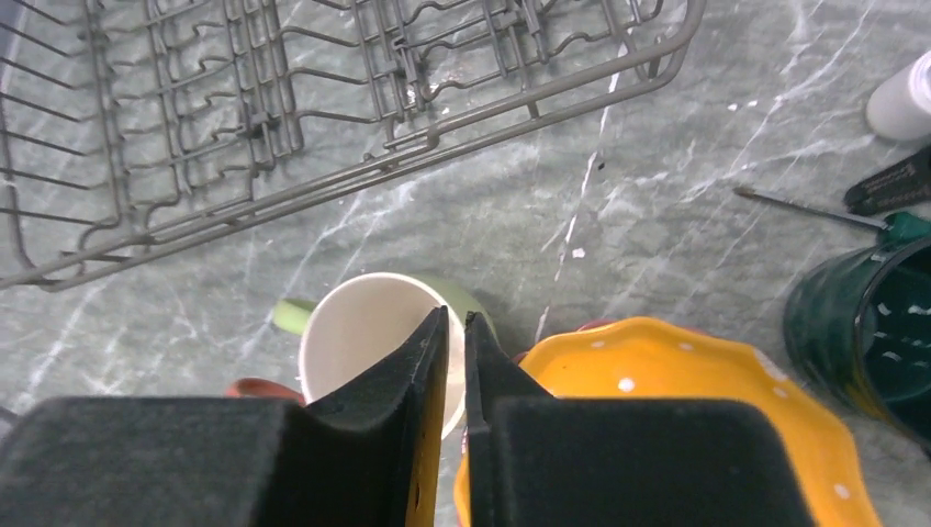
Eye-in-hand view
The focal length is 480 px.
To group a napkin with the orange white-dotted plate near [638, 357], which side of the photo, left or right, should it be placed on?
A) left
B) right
B
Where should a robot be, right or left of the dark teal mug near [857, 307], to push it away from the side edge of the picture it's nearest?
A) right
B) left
A
